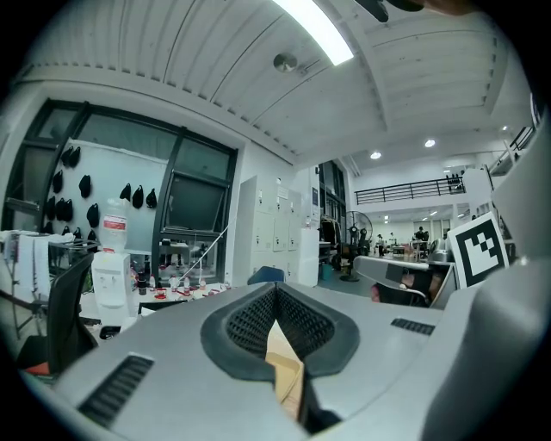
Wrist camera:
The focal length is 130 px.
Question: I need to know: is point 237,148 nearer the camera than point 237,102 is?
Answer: No.

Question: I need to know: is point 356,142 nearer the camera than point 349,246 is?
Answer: Yes.

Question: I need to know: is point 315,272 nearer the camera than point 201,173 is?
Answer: No.

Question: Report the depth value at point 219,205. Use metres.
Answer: 2.28 m.

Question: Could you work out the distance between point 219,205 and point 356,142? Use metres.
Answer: 2.96 m.

